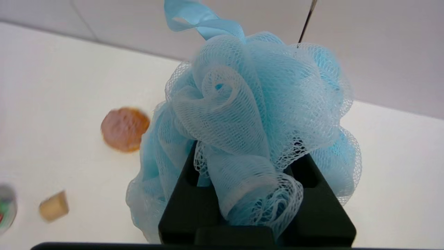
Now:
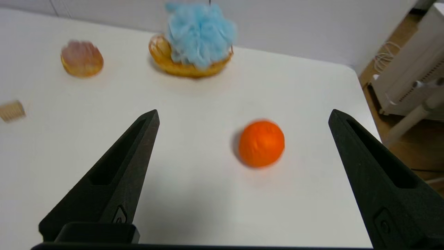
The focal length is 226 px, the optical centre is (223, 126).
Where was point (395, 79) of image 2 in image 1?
out of view
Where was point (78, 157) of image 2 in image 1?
out of view
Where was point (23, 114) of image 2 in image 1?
[65, 212]
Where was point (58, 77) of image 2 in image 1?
[100, 149]
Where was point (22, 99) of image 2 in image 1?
[64, 182]
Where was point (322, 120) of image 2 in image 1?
out of view
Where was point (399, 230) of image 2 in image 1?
on the gripper
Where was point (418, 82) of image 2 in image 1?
out of view
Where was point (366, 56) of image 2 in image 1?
out of view
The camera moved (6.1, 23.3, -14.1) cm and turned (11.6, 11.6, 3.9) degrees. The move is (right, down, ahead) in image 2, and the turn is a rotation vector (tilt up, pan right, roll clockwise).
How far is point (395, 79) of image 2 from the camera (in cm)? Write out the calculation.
Match in image 1: out of view, so can't triangulate
Depth by eye ≈ 131.1 cm
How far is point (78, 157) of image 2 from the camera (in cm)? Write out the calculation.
Match in image 1: out of view, so can't triangulate
Depth by eye ≈ 36.7 cm
